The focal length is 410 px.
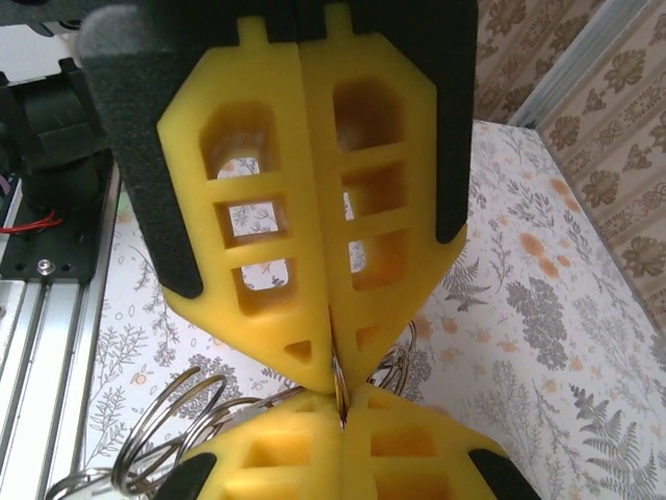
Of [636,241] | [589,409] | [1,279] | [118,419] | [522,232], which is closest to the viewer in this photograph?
[118,419]

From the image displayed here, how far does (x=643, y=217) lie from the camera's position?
637mm

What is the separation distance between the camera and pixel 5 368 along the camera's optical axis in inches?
12.48

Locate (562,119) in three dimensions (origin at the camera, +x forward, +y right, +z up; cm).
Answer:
(78.6, 44.2, 25.4)

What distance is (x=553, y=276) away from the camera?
22.49 inches

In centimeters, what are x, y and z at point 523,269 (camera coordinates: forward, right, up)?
(56.1, 26.0, -2.7)

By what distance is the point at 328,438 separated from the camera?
0.068 m

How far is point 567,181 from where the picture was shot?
0.736 m

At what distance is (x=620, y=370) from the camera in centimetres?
51.3

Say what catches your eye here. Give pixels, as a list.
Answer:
- keyring (171,422)

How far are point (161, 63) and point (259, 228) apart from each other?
0.420 meters

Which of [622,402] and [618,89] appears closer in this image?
[622,402]

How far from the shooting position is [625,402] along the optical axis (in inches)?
19.14

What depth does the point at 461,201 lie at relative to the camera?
0.068 m

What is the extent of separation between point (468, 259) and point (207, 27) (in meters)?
0.526

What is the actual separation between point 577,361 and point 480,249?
0.595 ft

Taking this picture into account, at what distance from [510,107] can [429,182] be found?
884mm

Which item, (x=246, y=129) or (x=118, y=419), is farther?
(x=118, y=419)
